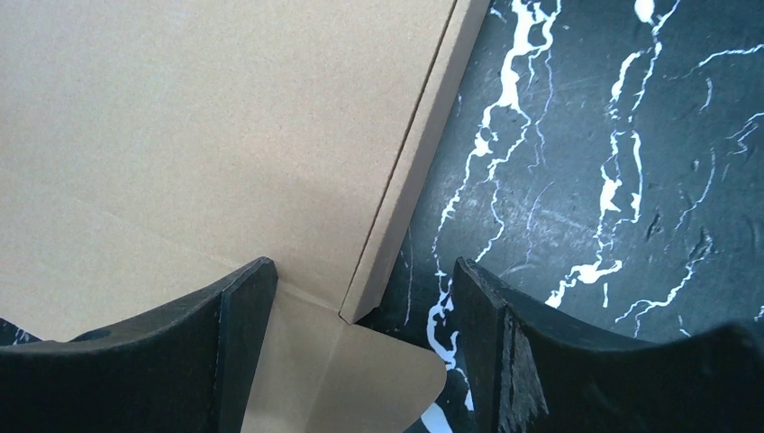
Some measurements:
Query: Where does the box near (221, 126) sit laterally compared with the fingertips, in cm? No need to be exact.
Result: 6cm to the left
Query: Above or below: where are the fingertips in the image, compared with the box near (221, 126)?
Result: below
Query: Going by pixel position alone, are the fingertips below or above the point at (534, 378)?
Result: above
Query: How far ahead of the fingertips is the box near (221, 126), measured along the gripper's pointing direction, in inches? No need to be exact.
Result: ~2in
